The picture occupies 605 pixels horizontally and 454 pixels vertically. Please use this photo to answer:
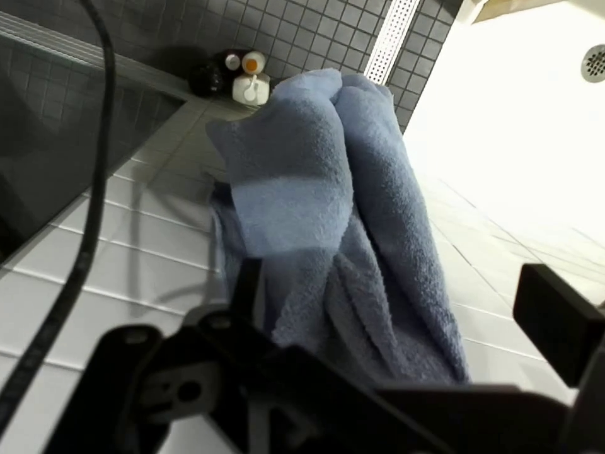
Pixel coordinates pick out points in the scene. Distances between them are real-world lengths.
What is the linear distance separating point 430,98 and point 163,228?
1133mm

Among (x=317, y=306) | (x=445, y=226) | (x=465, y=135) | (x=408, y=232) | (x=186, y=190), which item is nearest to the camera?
(x=317, y=306)

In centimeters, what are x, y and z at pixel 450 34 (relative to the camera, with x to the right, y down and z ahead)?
(41.8, -54.4, 130.3)

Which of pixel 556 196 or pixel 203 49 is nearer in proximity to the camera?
pixel 203 49

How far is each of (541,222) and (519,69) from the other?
1.507 feet

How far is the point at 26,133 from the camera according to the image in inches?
51.55

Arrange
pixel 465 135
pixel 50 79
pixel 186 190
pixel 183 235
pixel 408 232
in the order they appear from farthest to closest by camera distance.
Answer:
pixel 465 135 → pixel 50 79 → pixel 186 190 → pixel 183 235 → pixel 408 232

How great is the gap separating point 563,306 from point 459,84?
1364 millimetres

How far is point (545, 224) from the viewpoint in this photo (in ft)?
4.28

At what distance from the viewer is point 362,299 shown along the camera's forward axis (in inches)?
9.42

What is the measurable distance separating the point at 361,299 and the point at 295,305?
3.5cm

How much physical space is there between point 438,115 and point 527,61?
11.59 inches

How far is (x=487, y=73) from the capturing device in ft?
4.45

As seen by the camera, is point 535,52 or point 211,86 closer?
point 211,86

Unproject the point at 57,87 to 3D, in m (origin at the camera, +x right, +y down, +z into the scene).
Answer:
(-0.670, -0.380, 1.272)

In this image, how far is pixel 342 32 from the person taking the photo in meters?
1.28

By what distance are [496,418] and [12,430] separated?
211 mm

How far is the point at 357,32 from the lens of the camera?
4.201ft

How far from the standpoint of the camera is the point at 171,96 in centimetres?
101.6

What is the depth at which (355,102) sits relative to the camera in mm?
574

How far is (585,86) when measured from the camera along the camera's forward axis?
1.39 meters

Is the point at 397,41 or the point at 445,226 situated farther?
the point at 397,41

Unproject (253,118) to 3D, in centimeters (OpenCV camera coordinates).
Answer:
(-5.3, -11.9, 50.6)
